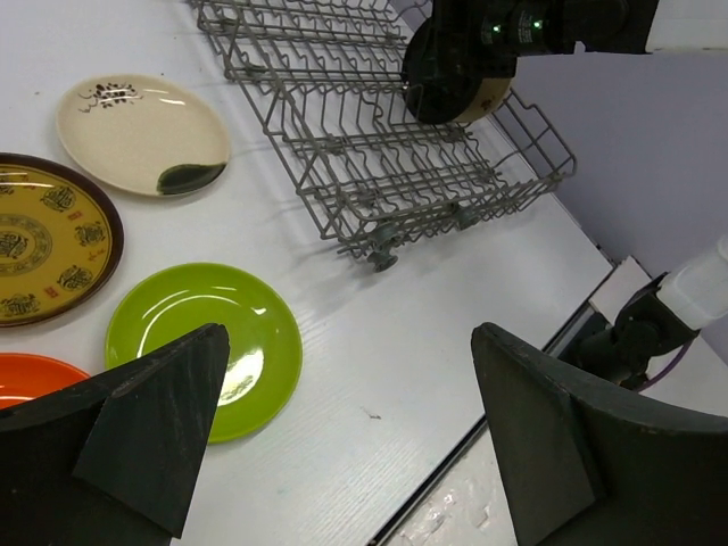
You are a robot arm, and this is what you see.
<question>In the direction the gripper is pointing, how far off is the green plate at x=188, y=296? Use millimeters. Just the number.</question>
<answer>142</answer>
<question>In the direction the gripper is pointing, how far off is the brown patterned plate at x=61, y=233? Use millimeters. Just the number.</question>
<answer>168</answer>
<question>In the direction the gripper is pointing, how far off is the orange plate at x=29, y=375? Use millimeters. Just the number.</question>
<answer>54</answer>
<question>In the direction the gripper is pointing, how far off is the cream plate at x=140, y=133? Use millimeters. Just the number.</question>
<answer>299</answer>
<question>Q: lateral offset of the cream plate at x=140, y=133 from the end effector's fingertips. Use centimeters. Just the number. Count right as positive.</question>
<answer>-21.3</answer>
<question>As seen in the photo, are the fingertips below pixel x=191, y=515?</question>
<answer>no</answer>
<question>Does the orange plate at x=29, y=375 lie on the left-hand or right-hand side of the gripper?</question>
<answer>left</answer>
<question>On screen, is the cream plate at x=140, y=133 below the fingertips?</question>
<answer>no</answer>
